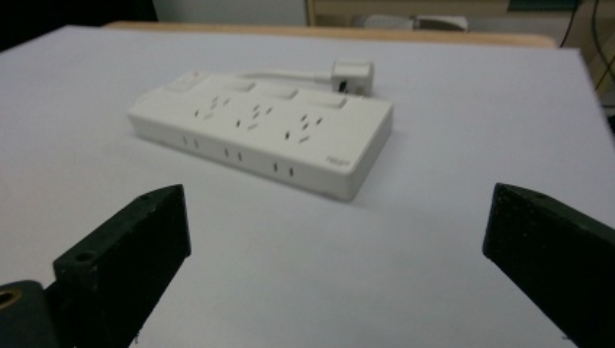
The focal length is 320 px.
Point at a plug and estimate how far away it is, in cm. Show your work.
Pixel: (353, 71)
Opposite edges: (331, 77), (373, 77)
Size in pixels = 373 − 331 = 42 px
Real size ≈ 3.5 cm
Depth = focal length × real size / size in pixels = 320 × 3.5 / 42 = 26.7 cm
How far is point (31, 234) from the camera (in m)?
0.211
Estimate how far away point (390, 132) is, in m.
0.249
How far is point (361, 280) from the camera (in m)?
0.161
